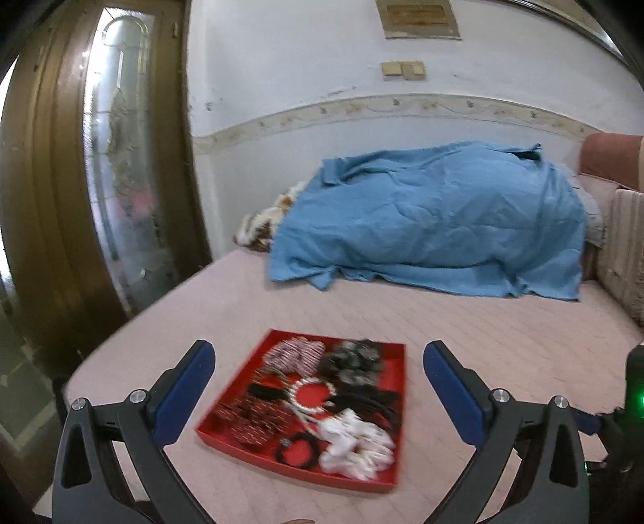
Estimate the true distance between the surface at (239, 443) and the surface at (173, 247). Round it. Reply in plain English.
Straight-line distance, the surface at (239, 443) to the surface at (173, 247): 103 cm.
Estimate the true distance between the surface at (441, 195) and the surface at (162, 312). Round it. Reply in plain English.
Straight-line distance, the surface at (441, 195) to the surface at (162, 312): 81 cm.
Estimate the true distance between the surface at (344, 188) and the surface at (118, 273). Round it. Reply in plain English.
Straight-line distance, the surface at (344, 188) to the surface at (118, 273): 93 cm.
